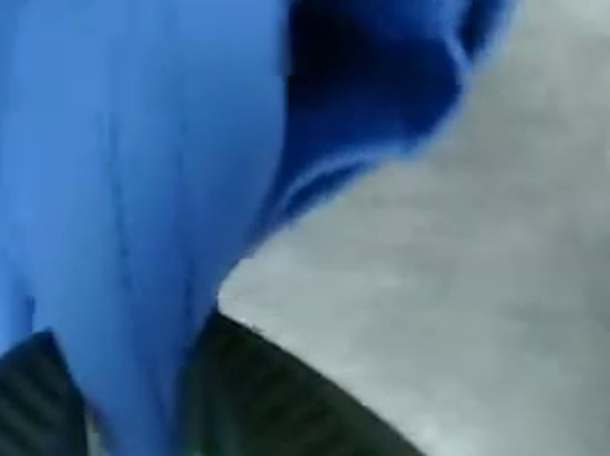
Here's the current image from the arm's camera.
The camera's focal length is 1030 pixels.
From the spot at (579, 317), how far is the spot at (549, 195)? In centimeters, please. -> Roughly 2.3 cm.
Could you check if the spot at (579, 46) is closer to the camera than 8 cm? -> No
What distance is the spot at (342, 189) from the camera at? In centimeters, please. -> About 17.5 cm from the camera.
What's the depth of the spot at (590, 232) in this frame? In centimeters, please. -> I'd estimate 17.8 cm.
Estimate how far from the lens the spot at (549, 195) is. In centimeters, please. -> Looks like 17.5 cm.
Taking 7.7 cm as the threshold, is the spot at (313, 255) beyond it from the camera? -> Yes
